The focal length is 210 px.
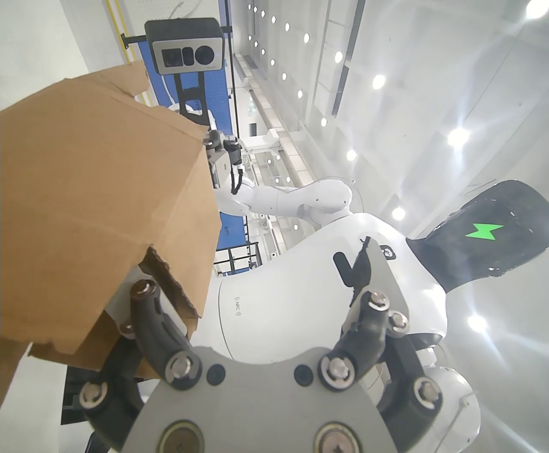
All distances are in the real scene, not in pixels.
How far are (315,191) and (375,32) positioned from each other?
206.15 inches

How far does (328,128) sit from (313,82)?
49.80 inches

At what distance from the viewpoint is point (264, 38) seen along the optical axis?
20.289 ft

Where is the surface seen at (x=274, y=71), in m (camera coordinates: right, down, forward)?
(0.394, -5.099, 6.393)

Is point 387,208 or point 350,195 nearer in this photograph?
point 350,195

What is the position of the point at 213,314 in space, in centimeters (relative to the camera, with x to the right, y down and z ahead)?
(-10.0, 17.4, 42.0)

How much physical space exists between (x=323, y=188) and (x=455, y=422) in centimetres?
50.1

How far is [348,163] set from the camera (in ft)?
16.909

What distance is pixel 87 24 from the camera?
1397 millimetres

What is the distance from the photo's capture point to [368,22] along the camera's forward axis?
366.6cm

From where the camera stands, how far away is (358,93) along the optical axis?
437.2 centimetres

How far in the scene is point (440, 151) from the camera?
134.94 inches

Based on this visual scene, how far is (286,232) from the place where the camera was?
5.594 m

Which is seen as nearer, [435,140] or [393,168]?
[435,140]

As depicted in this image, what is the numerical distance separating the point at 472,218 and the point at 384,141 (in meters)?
4.808

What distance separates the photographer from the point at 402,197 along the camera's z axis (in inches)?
165.21

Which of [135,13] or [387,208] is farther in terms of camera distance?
[387,208]

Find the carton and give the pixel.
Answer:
[98, 193]
